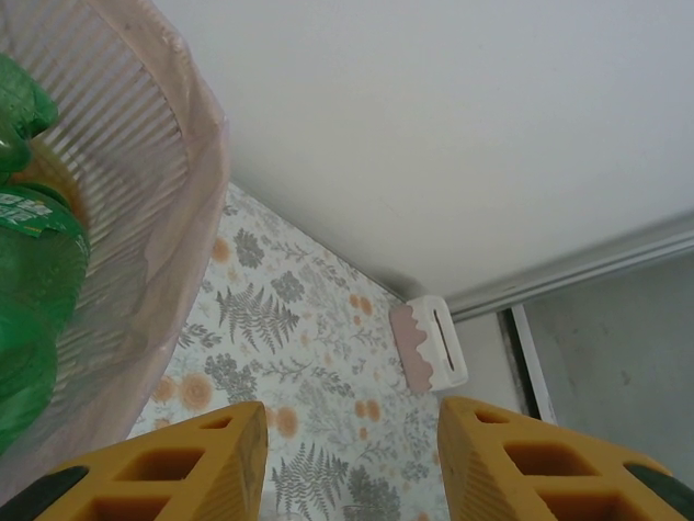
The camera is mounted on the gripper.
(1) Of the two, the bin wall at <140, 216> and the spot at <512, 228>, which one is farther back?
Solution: the spot at <512, 228>
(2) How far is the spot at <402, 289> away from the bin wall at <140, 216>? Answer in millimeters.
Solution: about 901 mm
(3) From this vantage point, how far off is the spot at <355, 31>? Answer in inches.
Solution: about 20.7 in
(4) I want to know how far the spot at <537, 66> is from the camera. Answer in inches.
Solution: about 22.8 in
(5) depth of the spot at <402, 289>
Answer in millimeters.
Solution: about 1066 mm
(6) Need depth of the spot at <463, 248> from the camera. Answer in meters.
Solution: about 0.929 m
